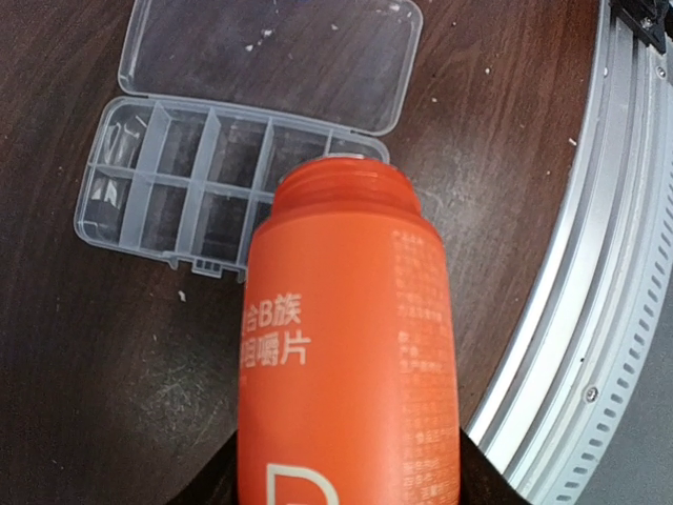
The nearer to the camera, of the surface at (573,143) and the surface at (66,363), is the surface at (66,363).
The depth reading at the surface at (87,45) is 13.2 centimetres.
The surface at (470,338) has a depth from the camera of 16.5 centimetres.
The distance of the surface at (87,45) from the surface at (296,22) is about 11.7 centimetres.
